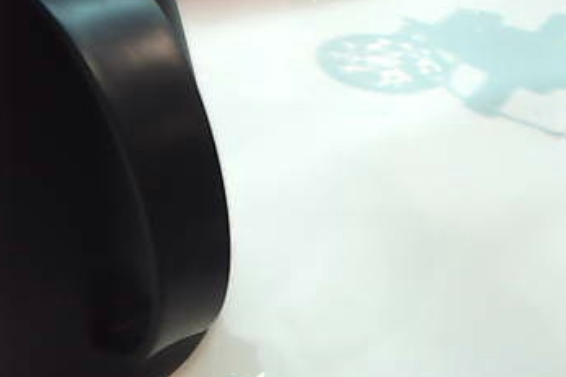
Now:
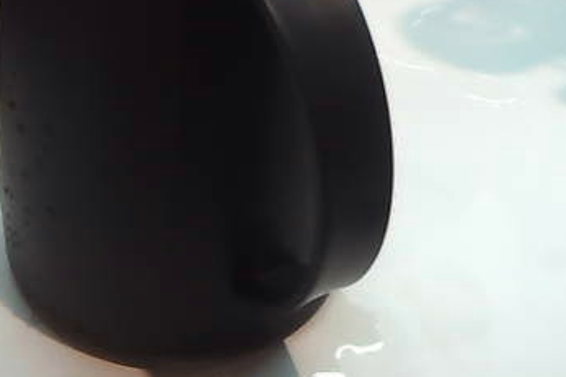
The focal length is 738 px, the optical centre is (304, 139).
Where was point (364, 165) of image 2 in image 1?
[204, 205]
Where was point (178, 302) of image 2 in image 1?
[41, 357]
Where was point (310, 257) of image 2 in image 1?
[156, 307]
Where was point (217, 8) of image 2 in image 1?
[50, 60]
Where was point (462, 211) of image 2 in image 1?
[337, 234]
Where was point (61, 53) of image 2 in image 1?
out of view
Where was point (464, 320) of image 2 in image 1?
[339, 342]
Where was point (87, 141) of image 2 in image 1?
out of view
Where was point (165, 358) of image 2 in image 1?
out of view
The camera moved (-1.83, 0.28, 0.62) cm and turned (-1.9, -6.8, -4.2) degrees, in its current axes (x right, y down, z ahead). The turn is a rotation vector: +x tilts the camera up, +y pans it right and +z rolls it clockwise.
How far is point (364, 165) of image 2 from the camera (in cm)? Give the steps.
Same point in image 1: (204, 205)
Lens distortion: small
Corrected for the turn = (204, 205) rotated by (1.9, 6.8, 4.2) degrees = (289, 176)
Parallax in x = 289 - 364 = -75 px
Pixels from centre = 289 - 304 = -15 px
Depth = (focal length * move right - pixels from centre * move ahead) / parallax = (738 * (-1.83) - (-15) * 0.62) / (-75) = (-1350.54 - (-9.3)) / (-75) = -1341.24 / (-75) = 17.9 cm
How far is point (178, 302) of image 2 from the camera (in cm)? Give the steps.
Same point in image 1: (41, 357)
Lens distortion: small
Corrected for the turn = (41, 357) rotated by (1.9, 6.8, 4.2) degrees = (124, 308)
Parallax in x = 124 - 178 = -54 px
Pixels from centre = 124 - 304 = -180 px
Depth = (focal length * move right - pixels from centre * move ahead) / parallax = (738 * (-1.83) - (-180) * 0.62) / (-54) = (-1350.54 - (-111.6)) / (-54) = -1238.94 / (-54) = 22.9 cm
